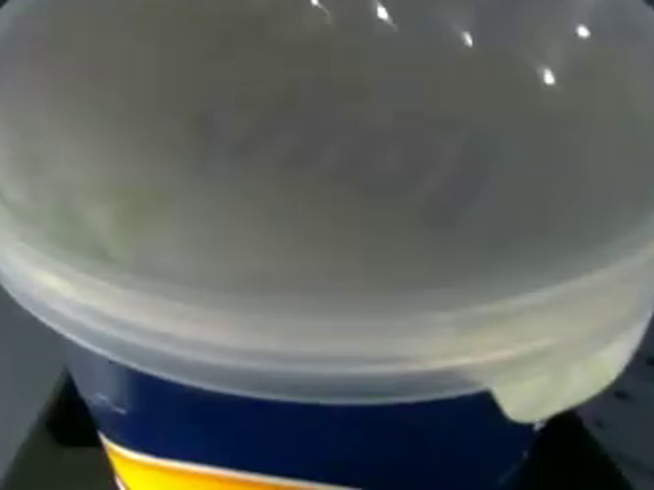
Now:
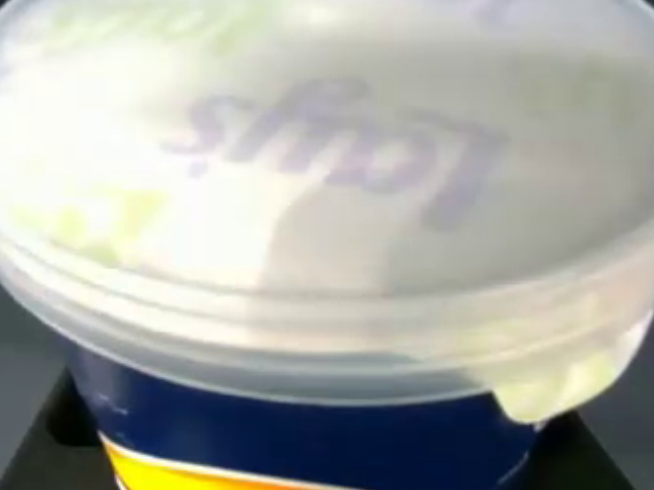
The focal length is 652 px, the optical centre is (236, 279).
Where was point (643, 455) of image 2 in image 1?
out of view
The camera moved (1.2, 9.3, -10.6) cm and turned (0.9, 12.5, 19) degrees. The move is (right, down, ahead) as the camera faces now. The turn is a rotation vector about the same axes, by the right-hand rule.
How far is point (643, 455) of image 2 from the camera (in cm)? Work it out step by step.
Match in image 1: out of view, so can't triangulate
Depth ≈ 27.8 cm
